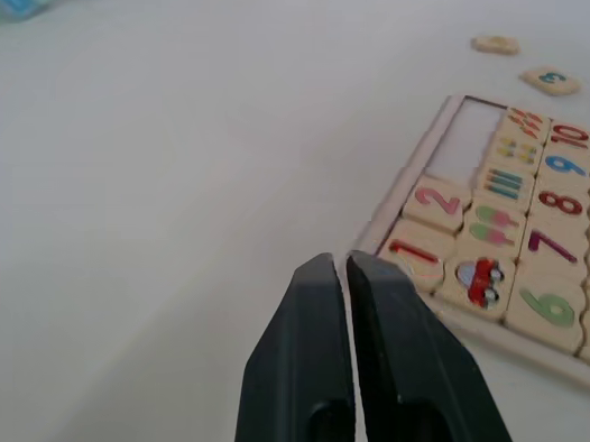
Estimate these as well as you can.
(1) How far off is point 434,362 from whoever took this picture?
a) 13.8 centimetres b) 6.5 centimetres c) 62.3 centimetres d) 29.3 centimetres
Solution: b) 6.5 centimetres
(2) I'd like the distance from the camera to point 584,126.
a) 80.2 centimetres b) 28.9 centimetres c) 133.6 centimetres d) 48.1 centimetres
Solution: b) 28.9 centimetres
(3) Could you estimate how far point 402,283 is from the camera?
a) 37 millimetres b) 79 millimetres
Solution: b) 79 millimetres
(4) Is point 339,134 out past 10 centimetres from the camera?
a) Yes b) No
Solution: a) Yes
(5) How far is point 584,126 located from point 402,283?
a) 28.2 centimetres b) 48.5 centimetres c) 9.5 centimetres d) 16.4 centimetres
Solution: a) 28.2 centimetres
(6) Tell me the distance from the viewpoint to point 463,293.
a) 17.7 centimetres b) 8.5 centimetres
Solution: a) 17.7 centimetres
